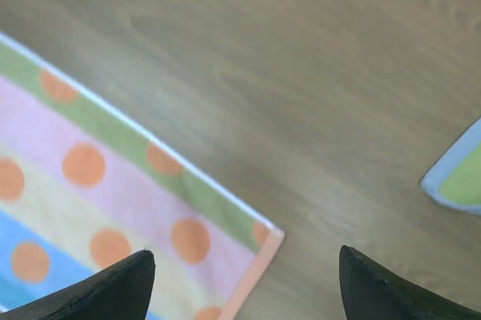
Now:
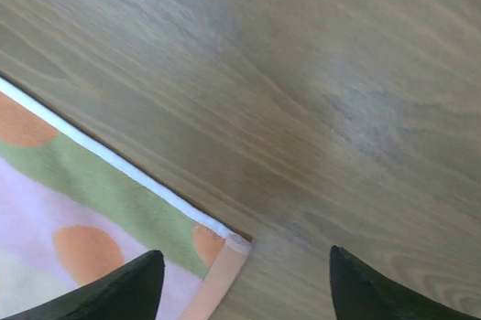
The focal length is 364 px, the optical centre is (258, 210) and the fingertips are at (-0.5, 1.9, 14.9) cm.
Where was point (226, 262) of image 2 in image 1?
[270, 244]
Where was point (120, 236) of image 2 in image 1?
[210, 227]
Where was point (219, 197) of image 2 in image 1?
[269, 205]
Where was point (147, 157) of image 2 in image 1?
[232, 183]
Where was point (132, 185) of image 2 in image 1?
[222, 198]
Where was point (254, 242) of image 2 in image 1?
[287, 232]
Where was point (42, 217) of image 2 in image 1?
[168, 215]
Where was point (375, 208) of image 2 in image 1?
[354, 213]
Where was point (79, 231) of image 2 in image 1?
[187, 224]
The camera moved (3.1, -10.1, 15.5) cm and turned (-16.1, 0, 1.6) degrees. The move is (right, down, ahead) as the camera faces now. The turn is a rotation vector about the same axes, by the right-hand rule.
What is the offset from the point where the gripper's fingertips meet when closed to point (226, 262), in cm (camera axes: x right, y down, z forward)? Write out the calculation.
In image 1: (270, 244)
Lens distortion: small
With the camera's turn undone = (270, 244) rotated by (16.1, 0, -1.6) degrees = (270, 140)
Parallax in y = 140 - 262 = -122 px
Pixels from centre = 140 - 210 = -70 px
Depth = (focal length * move down - pixels from centre * move ahead) / parallax = (364 * (-10.1) - (-70) * 15.5) / (-122) = (-3676.4 - (-1085)) / (-122) = -2591.4 / (-122) = 21.2 cm
Right of the camera = (x - centre x) * depth / focal length = (226 - 258) * 21.2 / 364 = -1.9 cm
Down from the camera = (y - centre y) * depth / focal length = (262 - 210) * 21.2 / 364 = 3.0 cm
Offset = (right, down, depth) - fingertips = (-1.9, 3.0, 21.2) - (-0.5, 1.9, 14.9) = (-1.4, 1.1, 6.3) cm
Between the fingers? no
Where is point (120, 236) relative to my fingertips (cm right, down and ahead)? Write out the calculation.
In image 1: (210, 227)
Lens distortion: small
With the camera's turn undone = (210, 227) rotated by (16.1, 0, -1.6) degrees = (208, 125)
Parallax in y = 125 - 236 = -111 px
Pixels from centre = 125 - 210 = -85 px
Depth = (focal length * move down - pixels from centre * move ahead) / parallax = (364 * (-10.1) - (-85) * 15.5) / (-111) = (-3676.4 - (-1317.5)) / (-111) = -2358.9 / (-111) = 21.3 cm
Right of the camera = (x - centre x) * depth / focal length = (120 - 258) * 21.3 / 364 = -8.1 cm
Down from the camera = (y - centre y) * depth / focal length = (236 - 210) * 21.3 / 364 = 1.5 cm
Offset = (right, down, depth) - fingertips = (-8.1, 1.5, 21.3) - (-0.5, 1.9, 14.9) = (-7.6, -0.4, 6.4) cm
Between the fingers? no
